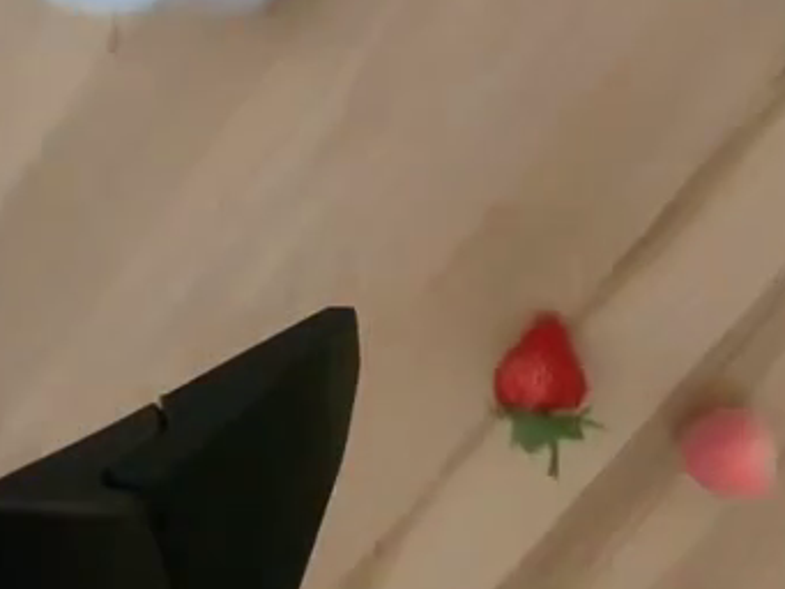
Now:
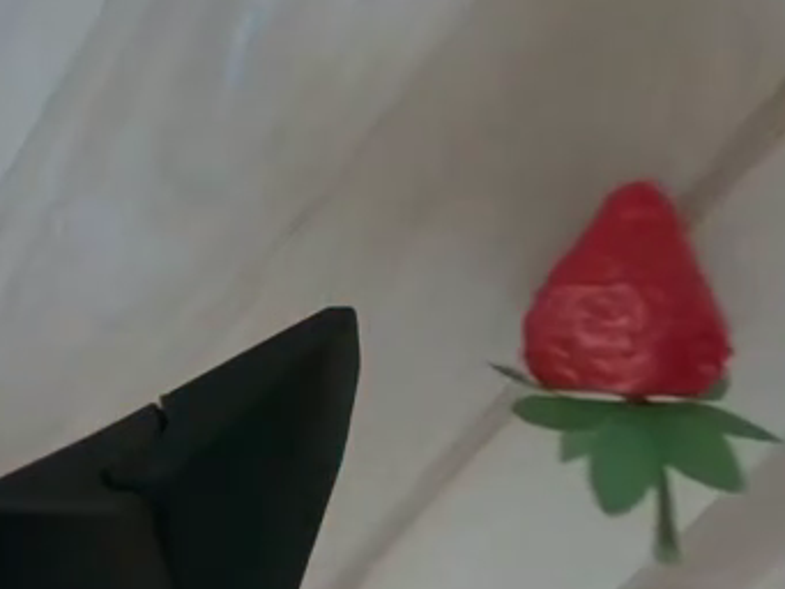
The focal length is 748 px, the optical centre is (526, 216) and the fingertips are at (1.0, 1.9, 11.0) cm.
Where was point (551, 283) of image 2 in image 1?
[506, 355]
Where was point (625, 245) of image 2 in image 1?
[541, 341]
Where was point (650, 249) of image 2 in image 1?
[552, 344]
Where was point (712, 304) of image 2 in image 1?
[581, 374]
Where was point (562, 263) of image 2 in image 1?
[512, 347]
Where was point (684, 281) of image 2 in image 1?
[568, 361]
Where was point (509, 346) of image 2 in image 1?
[486, 386]
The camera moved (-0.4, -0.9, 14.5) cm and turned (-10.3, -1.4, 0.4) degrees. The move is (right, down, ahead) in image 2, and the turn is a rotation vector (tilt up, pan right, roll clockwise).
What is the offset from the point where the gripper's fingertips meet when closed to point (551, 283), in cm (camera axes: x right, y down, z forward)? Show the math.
Match in image 1: (506, 355)
Lens distortion: small
Without the rotation = (506, 355) rotated by (10.3, 1.4, -0.4) degrees = (525, 219)
Parallax in y = 219 − 283 = -64 px
Pixels from centre = 219 − 216 = 3 px
Depth = (focal length × move down − pixels from centre × move ahead) / parallax = (748 × (-0.9) − 3 × 14.5) / (-64) = (-673.2 − 43.5) / (-64) = -716.7 / (-64) = 11.2 cm
Right of the camera = (x − centre x) × depth / focal length = (551 − 526) × 11.2 / 748 = 0.4 cm
Down from the camera = (y − centre y) × depth / focal length = (283 − 216) × 11.2 / 748 = 1.0 cm
From the fingertips = (right, down, depth) − fingertips = (0.4, 1.0, 11.2) − (1.0, 1.9, 11.0) = (-0.6, -0.9, 0.2) cm
Between the fingers? maybe
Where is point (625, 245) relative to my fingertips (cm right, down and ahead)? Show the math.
Match in image 1: (541, 341)
Lens distortion: small
Without the rotation = (541, 341) rotated by (10.3, 1.4, -0.4) degrees = (559, 205)
Parallax in x = 559 − 625 = -66 px
Pixels from centre = 559 − 526 = 33 px
Depth = (focal length × move right − pixels from centre × move ahead) / parallax = (748 × (-0.4) − 33 × 14.5) / (-66) = (-299.2 − 478.5) / (-66) = -777.7 / (-66) = 11.8 cm
Right of the camera = (x − centre x) × depth / focal length = (625 − 526) × 11.8 / 748 = 1.6 cm
Down from the camera = (y − centre y) × depth / focal length = (245 − 216) × 11.8 / 748 = 0.5 cm
From the fingertips = (right, down, depth) − fingertips = (1.6, 0.5, 11.8) − (1.0, 1.9, 11.0) = (0.6, -1.4, 0.8) cm
Between the fingers? maybe
